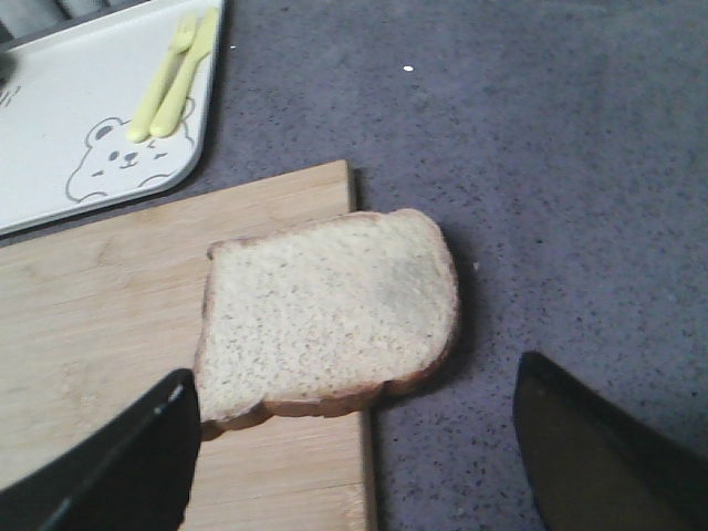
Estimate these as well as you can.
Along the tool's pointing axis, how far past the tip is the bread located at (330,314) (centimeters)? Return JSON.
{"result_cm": 14.6}
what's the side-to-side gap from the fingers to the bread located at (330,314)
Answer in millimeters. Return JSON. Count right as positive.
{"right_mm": -14}
